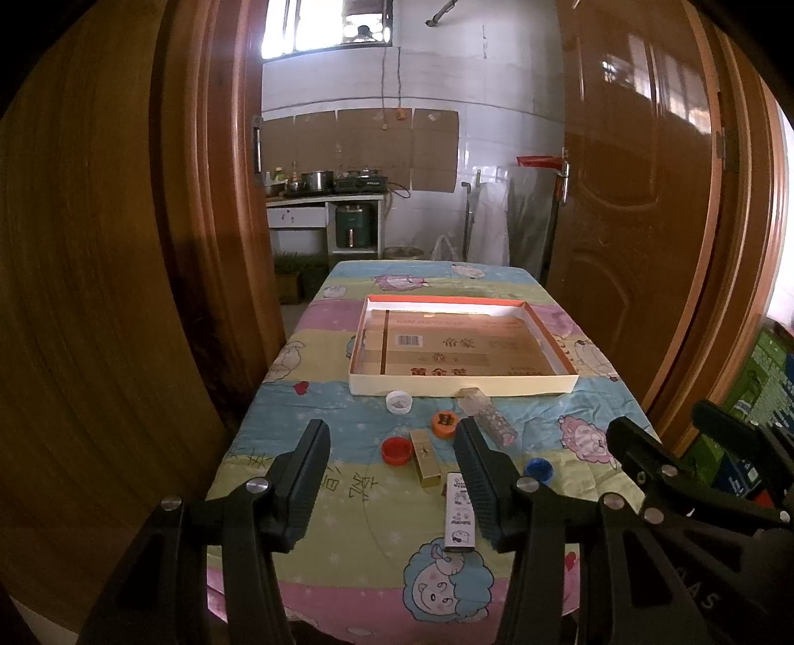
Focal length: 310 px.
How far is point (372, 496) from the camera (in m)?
0.252
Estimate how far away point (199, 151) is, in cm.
21.5
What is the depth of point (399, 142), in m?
1.859
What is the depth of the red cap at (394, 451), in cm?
31.0
